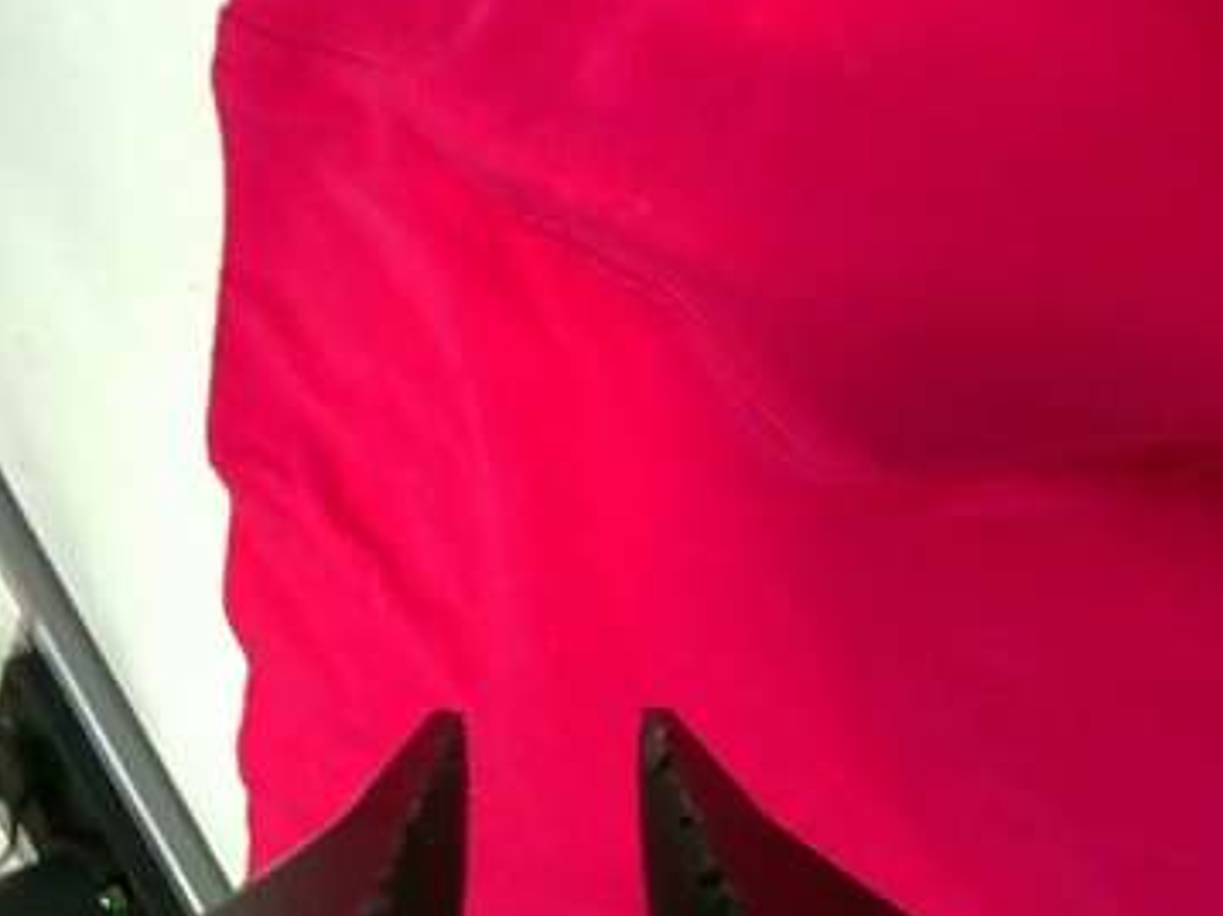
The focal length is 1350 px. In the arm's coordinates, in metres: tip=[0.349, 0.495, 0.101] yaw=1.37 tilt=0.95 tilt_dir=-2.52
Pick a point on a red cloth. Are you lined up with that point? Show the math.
Red cloth: pixel (934, 258)
Where the gripper would land if lowered straight down: (958, 543)
Error right in the picture ≈ -0.005 m
Error up in the picture ≈ 0.043 m
Picture right, in the arm's axes = (cos(yaw), sin(yaw)) = (cos(1.37), sin(1.37)) = (0.199, 0.980)
Picture up, in the arm's axes = (-sin(yaw), cos(yaw)) = (-0.980, 0.199)
Move = error right · picture right + error up · picture up = -0.005 · (0.199, 0.980) + 0.043 · (-0.980, 0.199) = (-0.043, 0.004) m
Goal = tip + move = (0.349, 0.495) + (-0.043, 0.004) = (0.306, 0.499) m
Distance to move = √((-0.043)² + 0.004²) = 0.043 m
Lined up (within 0.02 m)? 0.043 ≥ 0.02, so no
